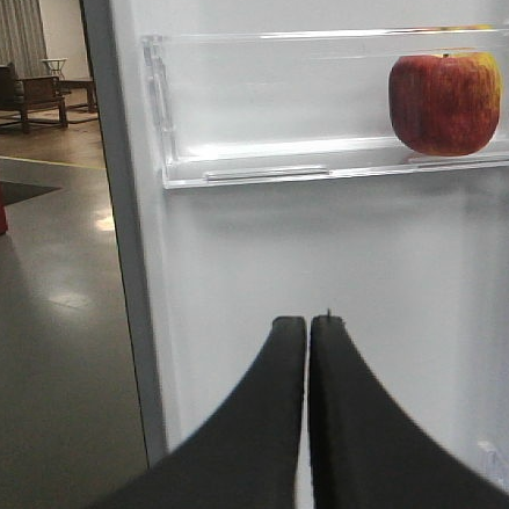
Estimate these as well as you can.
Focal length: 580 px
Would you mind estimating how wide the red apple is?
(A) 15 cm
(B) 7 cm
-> (B) 7 cm
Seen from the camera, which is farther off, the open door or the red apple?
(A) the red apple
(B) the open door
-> (B) the open door
